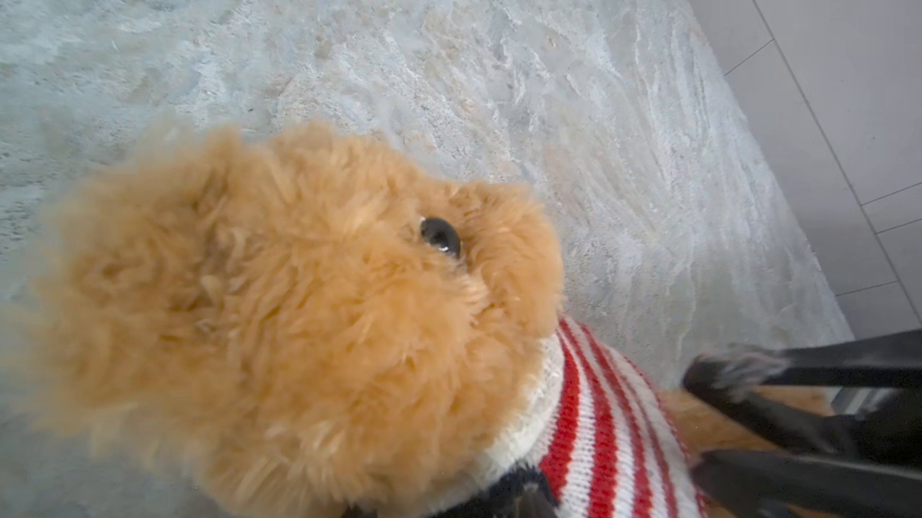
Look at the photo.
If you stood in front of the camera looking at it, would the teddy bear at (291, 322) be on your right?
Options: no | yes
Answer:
yes
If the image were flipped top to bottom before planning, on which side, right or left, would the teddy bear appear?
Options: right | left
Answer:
left
